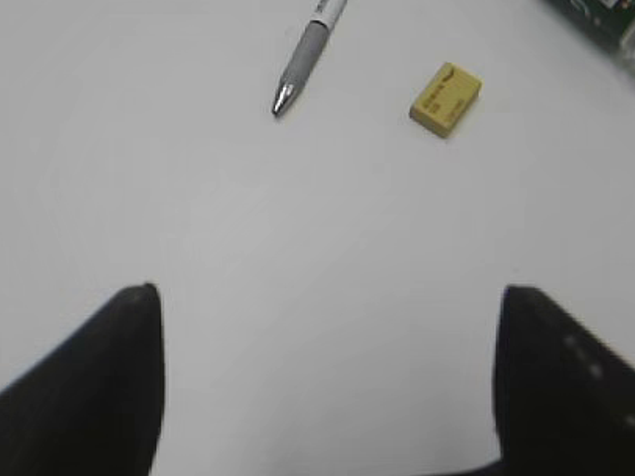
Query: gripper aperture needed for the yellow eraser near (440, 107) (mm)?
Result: 22 millimetres or so.
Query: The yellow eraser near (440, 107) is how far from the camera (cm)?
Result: The camera is 36.8 centimetres from the yellow eraser near (440, 107).
